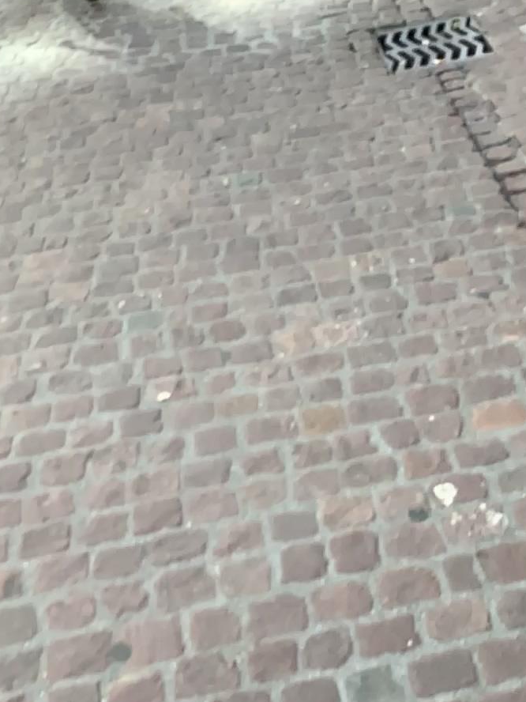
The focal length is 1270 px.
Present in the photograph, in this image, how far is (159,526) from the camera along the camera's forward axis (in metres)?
2.34

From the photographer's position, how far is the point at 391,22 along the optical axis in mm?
4669

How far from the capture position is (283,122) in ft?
13.0

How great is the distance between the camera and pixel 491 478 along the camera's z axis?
2.29 metres

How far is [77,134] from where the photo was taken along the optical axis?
414 centimetres

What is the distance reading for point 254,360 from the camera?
9.13 ft

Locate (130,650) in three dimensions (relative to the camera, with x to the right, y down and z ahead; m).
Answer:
(-0.21, 0.48, 2.08)

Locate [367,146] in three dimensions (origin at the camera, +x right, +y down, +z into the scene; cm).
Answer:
(31, -60, 372)

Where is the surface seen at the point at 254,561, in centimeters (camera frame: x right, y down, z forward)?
(-1, 37, 221)

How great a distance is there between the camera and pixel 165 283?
10.3 ft

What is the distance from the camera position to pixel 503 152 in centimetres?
353

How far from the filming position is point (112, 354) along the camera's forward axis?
2.89 metres
